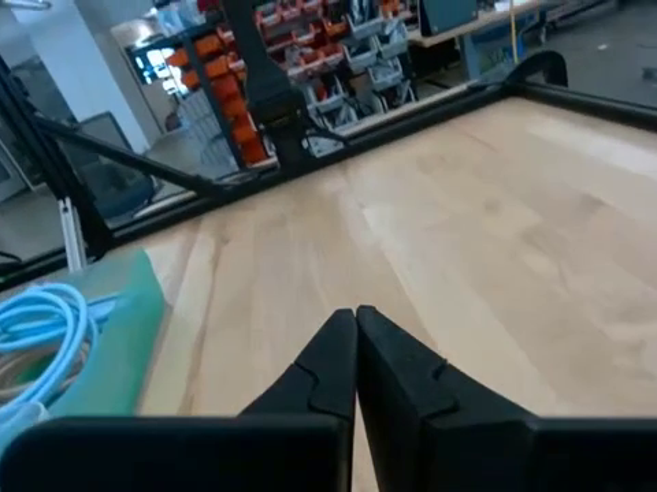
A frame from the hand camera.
Question: How far is pixel (264, 111) from me, looking through this camera in millimeters?
Answer: around 676mm

Question: Estimate the distance from the camera to pixel (483, 197). (in millimeters)
Answer: around 465mm

Question: Estimate how far pixel (40, 324) lies from pixel (149, 198) in the physical scene. (in millimeters)
Answer: around 3241mm

Question: Going by depth from the camera, is pixel (40, 324) the nearer one relative to pixel (637, 59)? Reply YES or NO.
Answer: YES

Question: How much farther away does pixel (367, 148) sit than pixel (483, 372) in millimeters?
Answer: around 453mm

Question: depth from camera for pixel (149, 198)
(in millimeters)
Answer: around 3366mm

Question: How far apart are pixel (264, 111) and pixel (637, 59) in real space, point to point in millimeters?
Answer: around 3393mm

